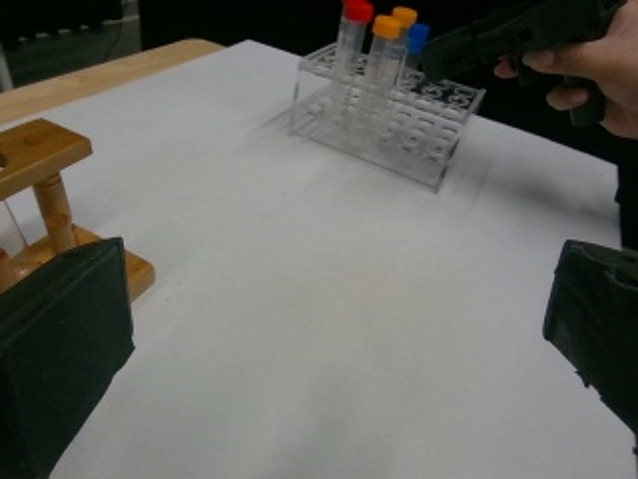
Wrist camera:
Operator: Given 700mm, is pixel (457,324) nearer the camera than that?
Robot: yes
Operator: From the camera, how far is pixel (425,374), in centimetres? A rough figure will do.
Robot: Looks like 24cm.
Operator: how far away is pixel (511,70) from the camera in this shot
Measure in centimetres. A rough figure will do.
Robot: That's 36cm.
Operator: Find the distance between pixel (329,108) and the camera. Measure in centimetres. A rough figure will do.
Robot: I'd say 40cm.
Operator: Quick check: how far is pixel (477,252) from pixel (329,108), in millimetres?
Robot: It comes to 183mm.
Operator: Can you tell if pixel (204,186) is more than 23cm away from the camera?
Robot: yes
